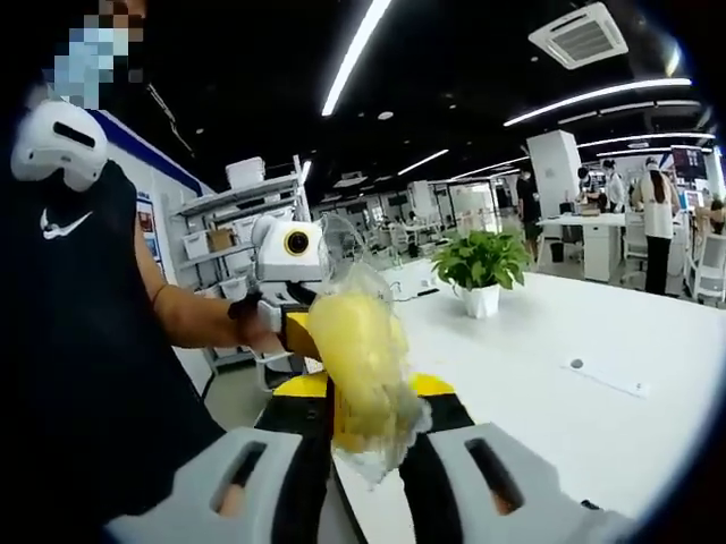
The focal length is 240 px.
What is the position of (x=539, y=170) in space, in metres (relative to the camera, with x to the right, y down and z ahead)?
(3.901, -2.200, 3.981)

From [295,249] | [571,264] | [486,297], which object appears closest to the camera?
[295,249]

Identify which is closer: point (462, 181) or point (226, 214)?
point (226, 214)

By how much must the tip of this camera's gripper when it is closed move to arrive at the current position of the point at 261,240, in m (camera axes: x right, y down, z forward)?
(-0.127, -0.086, 0.120)

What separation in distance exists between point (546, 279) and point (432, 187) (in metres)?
5.113

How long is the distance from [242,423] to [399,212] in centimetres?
544.3

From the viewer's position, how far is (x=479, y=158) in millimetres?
5128

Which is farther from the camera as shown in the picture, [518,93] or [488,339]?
[518,93]

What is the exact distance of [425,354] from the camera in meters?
0.701

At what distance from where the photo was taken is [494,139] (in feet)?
13.904

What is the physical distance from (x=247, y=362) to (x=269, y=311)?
9.243ft

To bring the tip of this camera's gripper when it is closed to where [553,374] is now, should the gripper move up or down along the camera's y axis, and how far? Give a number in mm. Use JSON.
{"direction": "down", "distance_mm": 211}

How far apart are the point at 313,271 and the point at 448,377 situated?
507mm

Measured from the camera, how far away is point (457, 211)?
5.363 m

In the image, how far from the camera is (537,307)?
2.479 feet

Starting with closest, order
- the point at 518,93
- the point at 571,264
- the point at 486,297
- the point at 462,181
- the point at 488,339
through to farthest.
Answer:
the point at 488,339 < the point at 486,297 < the point at 518,93 < the point at 571,264 < the point at 462,181

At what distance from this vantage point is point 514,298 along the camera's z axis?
890 millimetres

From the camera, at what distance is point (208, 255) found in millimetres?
2032

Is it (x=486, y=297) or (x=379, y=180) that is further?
(x=379, y=180)

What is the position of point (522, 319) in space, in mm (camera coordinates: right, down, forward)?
(570, 184, 721)

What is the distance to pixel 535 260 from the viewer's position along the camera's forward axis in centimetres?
309.9

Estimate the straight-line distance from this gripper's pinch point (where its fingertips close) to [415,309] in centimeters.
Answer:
97.2

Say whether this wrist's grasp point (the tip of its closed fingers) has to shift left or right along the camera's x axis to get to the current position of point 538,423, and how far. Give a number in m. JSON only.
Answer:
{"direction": "right", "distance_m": 0.337}

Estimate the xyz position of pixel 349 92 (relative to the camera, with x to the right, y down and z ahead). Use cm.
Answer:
(-19.0, -219.6, 238.7)

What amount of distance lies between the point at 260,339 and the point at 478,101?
407.0cm

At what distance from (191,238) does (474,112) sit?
175.36 inches

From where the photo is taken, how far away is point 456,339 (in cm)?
73.7
